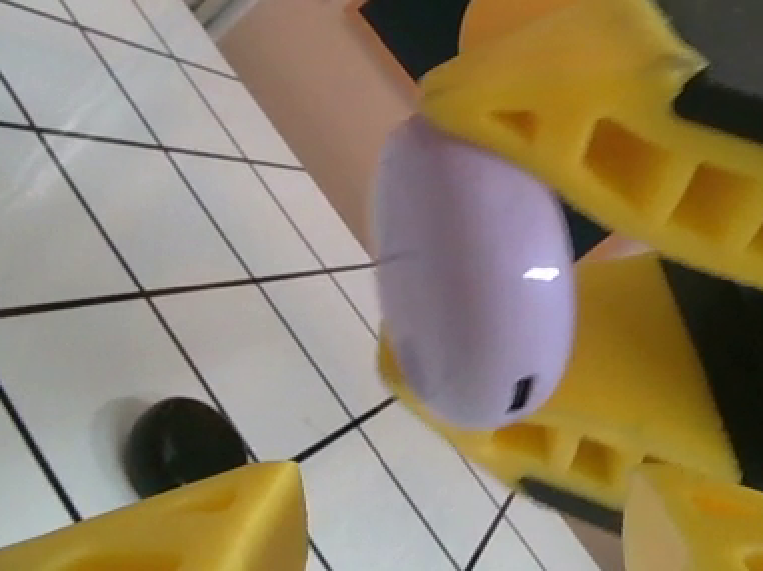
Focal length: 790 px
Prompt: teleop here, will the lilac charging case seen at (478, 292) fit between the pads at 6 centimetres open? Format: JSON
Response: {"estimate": true}

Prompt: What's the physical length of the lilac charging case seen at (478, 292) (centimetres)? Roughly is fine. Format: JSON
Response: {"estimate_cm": 4}

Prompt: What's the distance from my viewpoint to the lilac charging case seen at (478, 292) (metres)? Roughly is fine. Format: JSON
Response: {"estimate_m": 0.10}

